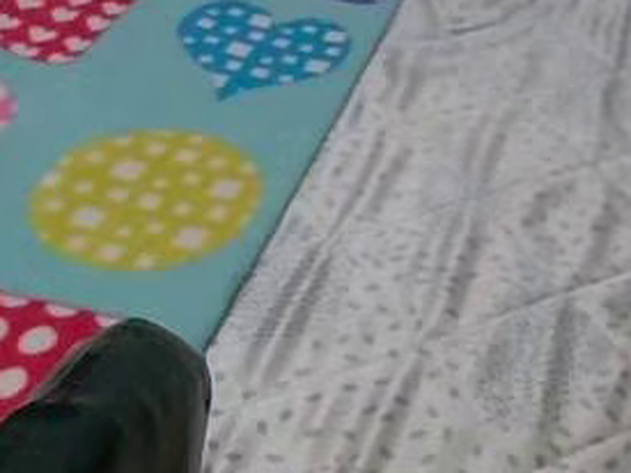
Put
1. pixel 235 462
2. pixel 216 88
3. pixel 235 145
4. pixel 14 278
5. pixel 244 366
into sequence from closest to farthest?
pixel 235 462, pixel 244 366, pixel 14 278, pixel 235 145, pixel 216 88

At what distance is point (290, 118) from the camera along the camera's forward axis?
0.655 m

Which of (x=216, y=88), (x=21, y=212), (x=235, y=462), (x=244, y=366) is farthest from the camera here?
(x=216, y=88)

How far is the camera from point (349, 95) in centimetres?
68.1

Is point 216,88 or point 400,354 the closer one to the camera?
point 400,354

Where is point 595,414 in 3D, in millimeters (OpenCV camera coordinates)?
(147, 93, 467)

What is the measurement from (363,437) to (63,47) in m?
0.400

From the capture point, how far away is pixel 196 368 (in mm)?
100

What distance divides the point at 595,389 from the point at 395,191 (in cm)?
18.9

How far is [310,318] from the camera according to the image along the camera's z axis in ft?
1.688

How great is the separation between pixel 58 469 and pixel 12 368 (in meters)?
0.436

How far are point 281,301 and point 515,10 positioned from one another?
0.396 metres

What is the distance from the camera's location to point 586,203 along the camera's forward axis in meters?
0.598

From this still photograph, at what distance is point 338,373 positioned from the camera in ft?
1.592

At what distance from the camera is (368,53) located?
2.376 feet

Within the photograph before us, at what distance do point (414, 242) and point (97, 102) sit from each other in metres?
0.246

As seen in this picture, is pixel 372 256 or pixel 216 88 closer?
pixel 372 256

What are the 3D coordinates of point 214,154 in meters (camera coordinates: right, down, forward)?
(-0.063, -0.051, 0.621)

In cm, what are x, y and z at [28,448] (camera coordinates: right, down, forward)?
(-2.1, 1.6, 7.1)

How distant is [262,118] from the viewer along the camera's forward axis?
25.73 inches

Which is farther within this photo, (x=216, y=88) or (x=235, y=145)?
(x=216, y=88)

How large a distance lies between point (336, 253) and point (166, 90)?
0.653 feet

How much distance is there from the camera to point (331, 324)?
511mm
